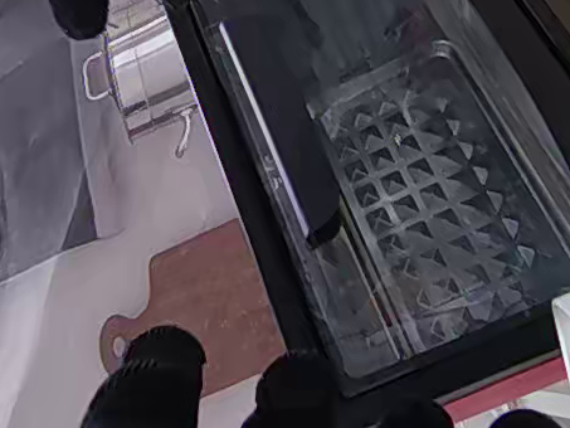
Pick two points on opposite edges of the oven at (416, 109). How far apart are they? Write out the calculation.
True size ≈ 17.8 cm
Edges: (242, 226), (553, 19)
Size in pixels = √((553 − 242)² + (226 − 19)²) = 374 px
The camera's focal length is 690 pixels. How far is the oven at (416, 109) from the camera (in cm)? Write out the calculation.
Distance from the camera = focal length × true size ÷ size in pixels = 690 × 17.8 ÷ 374 = 32.8 cm
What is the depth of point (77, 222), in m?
0.75
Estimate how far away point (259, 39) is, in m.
0.38
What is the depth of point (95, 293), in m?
0.70
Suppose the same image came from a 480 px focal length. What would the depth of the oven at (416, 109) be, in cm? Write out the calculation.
Distance from the camera = focal length × true size ÷ size in pixels = 480 × 17.8 ÷ 374 = 22.8 cm
